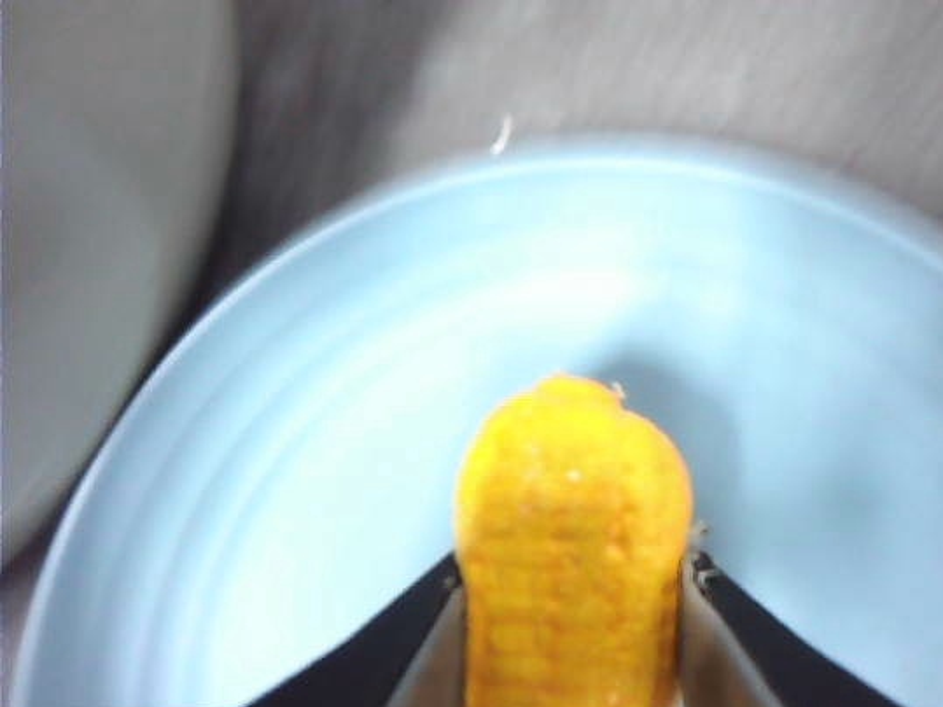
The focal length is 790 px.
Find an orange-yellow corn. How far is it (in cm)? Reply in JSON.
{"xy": [572, 503], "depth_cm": 11.3}
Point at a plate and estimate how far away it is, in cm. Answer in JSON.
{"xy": [893, 429], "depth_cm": 14.3}
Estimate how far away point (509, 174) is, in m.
0.14
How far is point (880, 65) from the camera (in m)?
0.16
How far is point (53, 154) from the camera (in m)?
0.12
